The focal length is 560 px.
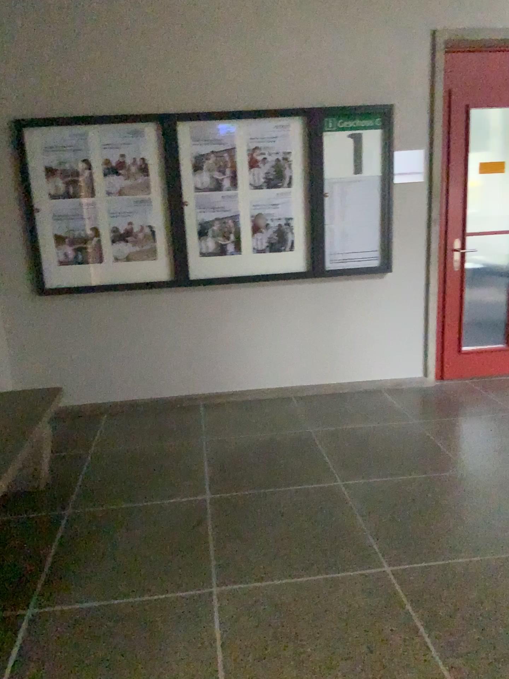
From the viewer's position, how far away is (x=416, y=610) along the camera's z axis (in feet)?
6.42

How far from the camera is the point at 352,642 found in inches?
72.2

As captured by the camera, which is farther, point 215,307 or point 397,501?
point 215,307

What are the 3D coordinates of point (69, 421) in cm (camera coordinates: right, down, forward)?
(-123, 60, 375)

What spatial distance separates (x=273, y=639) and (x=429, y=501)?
1.12 m

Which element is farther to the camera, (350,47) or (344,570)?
(350,47)

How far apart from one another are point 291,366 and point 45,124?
7.66 feet

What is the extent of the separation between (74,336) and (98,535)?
5.88 ft

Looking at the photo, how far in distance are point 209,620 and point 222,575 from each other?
0.24m

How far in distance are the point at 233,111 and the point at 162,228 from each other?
904 mm

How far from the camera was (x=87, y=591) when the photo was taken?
213 cm

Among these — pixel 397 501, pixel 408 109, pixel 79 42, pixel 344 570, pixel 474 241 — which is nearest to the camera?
pixel 344 570

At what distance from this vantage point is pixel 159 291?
3.94 m

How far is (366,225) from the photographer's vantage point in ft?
13.1

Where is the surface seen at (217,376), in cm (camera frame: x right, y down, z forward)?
(-26, 33, 413)

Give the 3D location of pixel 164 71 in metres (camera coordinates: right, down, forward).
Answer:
(-0.57, -1.68, 3.62)

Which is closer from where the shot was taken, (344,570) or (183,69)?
(344,570)

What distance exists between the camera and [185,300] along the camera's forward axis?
398 centimetres

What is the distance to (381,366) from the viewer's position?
4246 millimetres

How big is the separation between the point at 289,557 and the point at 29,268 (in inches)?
103

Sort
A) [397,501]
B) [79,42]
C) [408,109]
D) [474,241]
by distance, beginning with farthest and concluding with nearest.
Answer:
[474,241] → [408,109] → [79,42] → [397,501]

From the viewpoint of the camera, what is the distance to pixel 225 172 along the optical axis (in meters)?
3.81

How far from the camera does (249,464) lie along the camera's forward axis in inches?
122
